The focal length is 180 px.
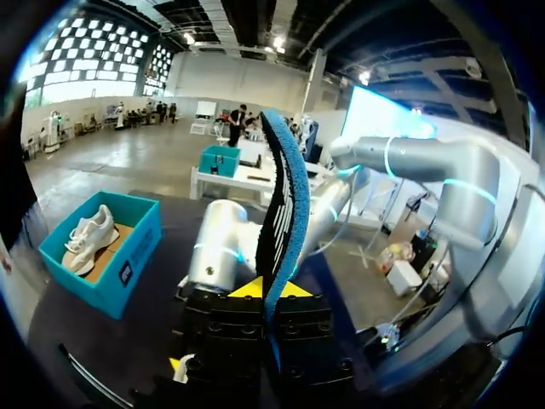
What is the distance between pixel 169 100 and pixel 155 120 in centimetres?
108.8

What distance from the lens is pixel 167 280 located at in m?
0.420

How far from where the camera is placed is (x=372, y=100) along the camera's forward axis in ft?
4.280

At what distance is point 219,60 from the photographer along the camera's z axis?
5.364m

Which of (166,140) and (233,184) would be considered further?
(166,140)

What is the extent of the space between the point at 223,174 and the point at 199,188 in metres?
0.268

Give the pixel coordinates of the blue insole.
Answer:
[281, 205]

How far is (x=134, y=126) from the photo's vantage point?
17.497 feet

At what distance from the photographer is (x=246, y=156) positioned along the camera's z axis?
3929 millimetres

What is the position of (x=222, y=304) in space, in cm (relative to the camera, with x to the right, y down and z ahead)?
(-2.4, 4.7, 7.7)

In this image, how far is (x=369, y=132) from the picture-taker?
4.833 ft

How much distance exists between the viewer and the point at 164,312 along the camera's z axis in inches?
13.19

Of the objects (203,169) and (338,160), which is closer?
(338,160)

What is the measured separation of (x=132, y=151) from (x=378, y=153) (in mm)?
5254

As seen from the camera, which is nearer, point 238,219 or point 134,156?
point 238,219

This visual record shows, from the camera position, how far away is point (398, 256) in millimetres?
1806

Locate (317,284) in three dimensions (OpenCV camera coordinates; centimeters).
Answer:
(15.7, 25.7, 56.3)

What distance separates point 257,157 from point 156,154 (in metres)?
2.557
